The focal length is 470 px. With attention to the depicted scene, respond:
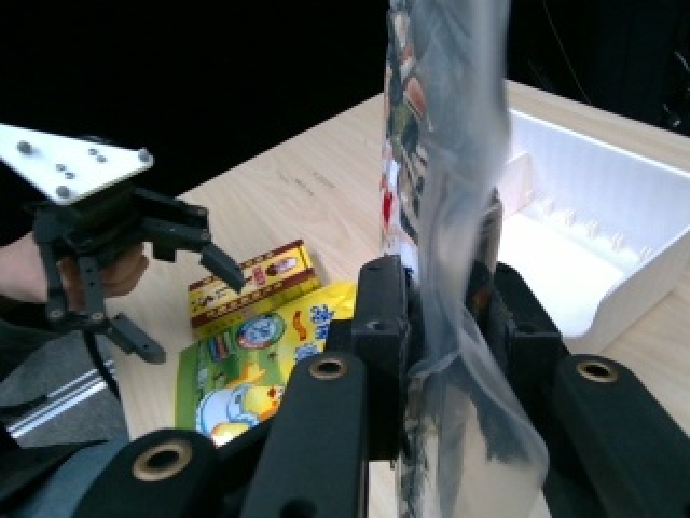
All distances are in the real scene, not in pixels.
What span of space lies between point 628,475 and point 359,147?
604 millimetres

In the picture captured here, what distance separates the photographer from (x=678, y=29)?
3.897 ft

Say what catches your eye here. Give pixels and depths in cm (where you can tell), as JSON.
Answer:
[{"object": "clear film", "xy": [449, 216]}, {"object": "white tray", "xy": [622, 216], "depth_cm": 36.1}, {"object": "pouch", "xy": [244, 378], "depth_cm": 37.2}]

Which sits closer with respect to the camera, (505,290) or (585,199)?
(505,290)

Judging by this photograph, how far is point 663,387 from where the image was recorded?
0.29 metres

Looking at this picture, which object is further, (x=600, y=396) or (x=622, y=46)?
(x=622, y=46)

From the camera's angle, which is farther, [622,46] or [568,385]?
[622,46]

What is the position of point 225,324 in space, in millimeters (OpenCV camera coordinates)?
(-107, 60, 437)

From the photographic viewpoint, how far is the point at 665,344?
313 millimetres

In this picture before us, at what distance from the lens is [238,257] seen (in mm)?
526

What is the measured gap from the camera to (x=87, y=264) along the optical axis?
0.33 meters

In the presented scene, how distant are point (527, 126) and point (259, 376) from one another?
315 mm

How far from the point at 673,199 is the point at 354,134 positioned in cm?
42.7

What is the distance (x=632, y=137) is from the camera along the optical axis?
0.49 meters

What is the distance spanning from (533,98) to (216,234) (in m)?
0.45

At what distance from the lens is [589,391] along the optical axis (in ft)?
0.20

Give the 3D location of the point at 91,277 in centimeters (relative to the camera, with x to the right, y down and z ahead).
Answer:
(-16.7, 1.2, 32.7)

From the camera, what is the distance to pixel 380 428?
0.257 feet
